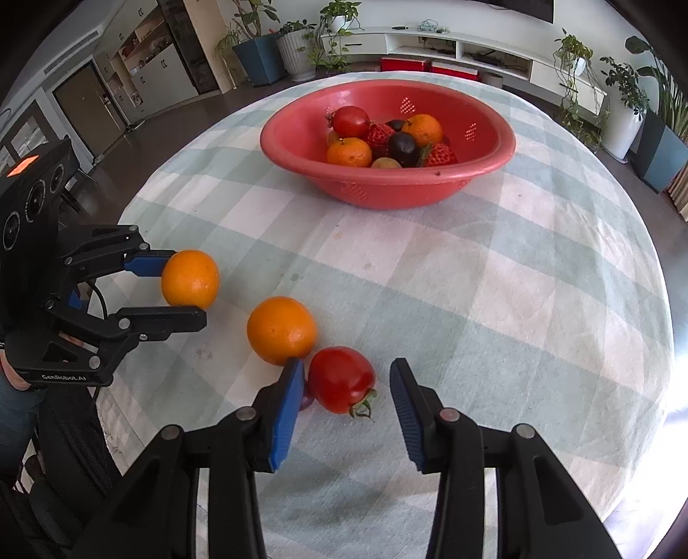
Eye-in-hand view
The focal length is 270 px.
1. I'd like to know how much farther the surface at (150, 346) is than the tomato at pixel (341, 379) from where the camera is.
0.052 m
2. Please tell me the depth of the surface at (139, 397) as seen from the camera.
0.144 m
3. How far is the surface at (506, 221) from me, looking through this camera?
0.168 m
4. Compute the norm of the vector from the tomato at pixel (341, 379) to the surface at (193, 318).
0.087 m
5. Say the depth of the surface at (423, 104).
0.205 m
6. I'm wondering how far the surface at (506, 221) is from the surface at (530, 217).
0.027 m
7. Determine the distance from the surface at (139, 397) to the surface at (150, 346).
0.043 m
